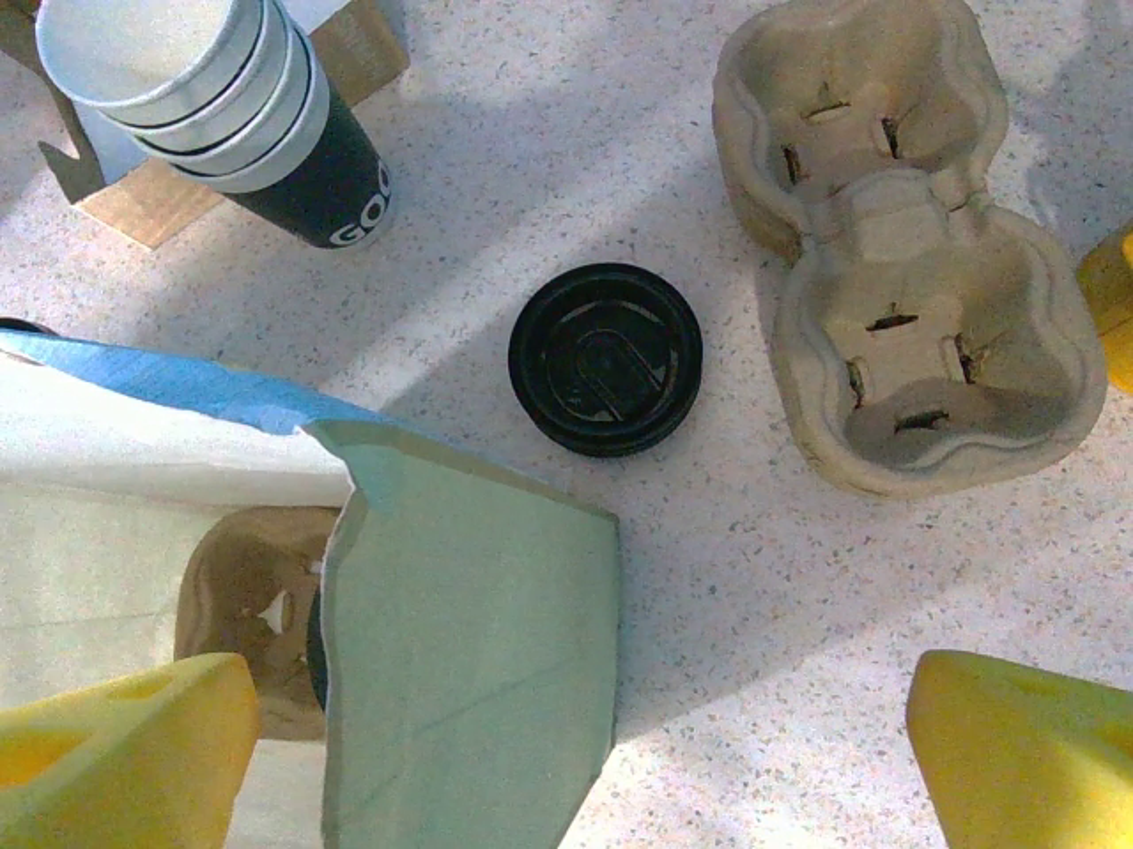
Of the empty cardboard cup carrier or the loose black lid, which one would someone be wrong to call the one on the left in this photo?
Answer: the empty cardboard cup carrier
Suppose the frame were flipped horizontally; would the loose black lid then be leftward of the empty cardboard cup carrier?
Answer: no
